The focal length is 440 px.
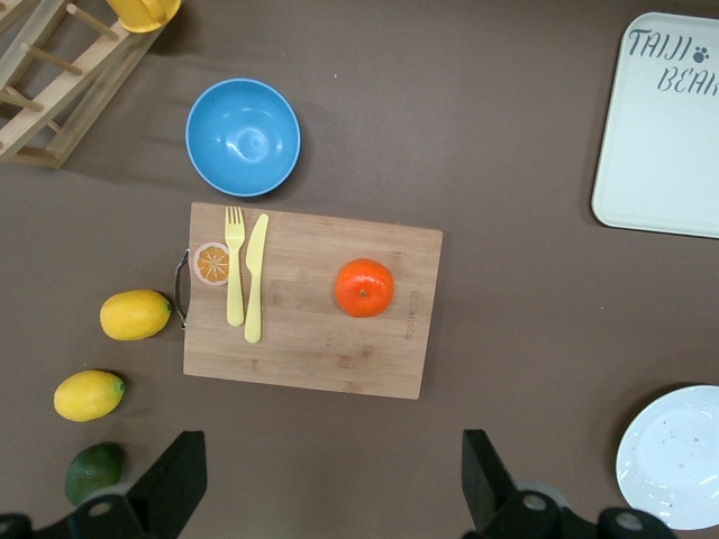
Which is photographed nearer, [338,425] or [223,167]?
[223,167]

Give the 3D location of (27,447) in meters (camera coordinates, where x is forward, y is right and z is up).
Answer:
(0.626, -0.486, -0.251)

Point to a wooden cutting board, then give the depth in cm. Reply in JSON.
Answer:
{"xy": [316, 349], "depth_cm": 59.7}

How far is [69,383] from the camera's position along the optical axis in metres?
0.56

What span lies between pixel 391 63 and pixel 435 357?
0.40 meters

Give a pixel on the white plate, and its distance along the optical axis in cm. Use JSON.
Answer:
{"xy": [674, 455], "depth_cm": 63.7}

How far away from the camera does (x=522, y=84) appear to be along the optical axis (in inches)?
21.93

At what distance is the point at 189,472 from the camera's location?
0.14m

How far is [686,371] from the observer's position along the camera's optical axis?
0.62m

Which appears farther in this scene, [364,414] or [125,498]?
[364,414]

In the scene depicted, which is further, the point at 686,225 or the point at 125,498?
the point at 686,225

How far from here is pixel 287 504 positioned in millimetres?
645

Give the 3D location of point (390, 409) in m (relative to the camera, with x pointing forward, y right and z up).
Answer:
(0.623, 0.039, -0.194)

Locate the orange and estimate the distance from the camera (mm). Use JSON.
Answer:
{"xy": [364, 289], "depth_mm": 525}

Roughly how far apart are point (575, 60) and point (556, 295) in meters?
0.31

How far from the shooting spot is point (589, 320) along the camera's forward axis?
608mm

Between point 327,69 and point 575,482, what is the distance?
68.5 centimetres

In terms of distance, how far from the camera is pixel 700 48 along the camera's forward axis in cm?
55.2

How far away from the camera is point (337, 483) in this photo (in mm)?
641

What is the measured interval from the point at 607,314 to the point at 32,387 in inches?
32.23
